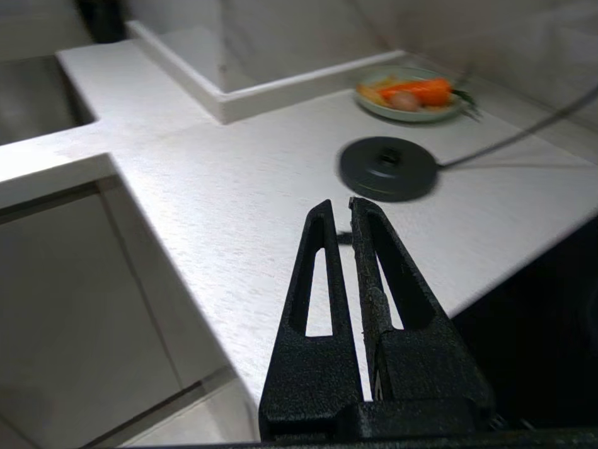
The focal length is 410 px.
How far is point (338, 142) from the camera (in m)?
0.61
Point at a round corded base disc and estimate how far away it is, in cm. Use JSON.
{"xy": [388, 167], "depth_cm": 53.2}
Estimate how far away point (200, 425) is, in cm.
106.7
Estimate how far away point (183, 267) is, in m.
0.42
